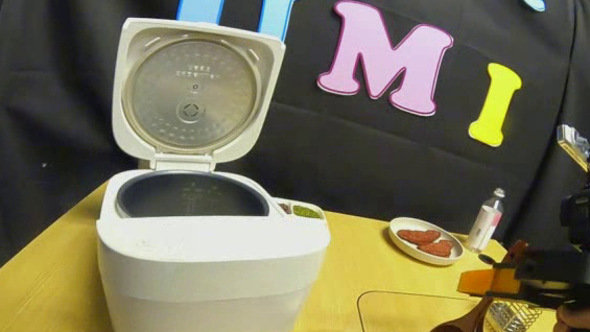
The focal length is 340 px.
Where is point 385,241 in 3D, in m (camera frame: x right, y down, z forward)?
(0.221, 0.197, 0.757)

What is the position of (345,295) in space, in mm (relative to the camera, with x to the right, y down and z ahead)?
(88, 235, 500)

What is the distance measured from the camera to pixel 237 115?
49.7cm

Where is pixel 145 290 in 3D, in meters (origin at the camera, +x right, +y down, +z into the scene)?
(-0.121, 0.114, 0.235)

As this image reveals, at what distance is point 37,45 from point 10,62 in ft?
0.295

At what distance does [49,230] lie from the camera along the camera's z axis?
0.467 meters

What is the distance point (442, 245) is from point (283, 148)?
1.640ft

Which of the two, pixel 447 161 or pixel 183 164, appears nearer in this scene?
pixel 183 164

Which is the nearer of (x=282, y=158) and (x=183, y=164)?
(x=183, y=164)

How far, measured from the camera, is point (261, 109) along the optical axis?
50.2cm

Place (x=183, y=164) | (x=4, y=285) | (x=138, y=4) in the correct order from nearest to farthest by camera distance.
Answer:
(x=4, y=285)
(x=183, y=164)
(x=138, y=4)

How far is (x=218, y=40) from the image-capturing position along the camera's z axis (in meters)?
0.426

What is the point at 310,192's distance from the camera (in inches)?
36.72

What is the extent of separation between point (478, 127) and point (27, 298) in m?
1.200

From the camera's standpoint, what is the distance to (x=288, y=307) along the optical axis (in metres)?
0.306

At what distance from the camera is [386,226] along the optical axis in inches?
33.56

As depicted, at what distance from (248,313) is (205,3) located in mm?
823

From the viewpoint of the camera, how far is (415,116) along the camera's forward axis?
0.920 m

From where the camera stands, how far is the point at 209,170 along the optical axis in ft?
1.700

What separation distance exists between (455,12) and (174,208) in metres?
1.016

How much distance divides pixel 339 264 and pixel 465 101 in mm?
712

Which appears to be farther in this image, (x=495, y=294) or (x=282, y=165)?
(x=282, y=165)

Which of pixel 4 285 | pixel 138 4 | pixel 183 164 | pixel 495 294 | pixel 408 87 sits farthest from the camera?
pixel 408 87
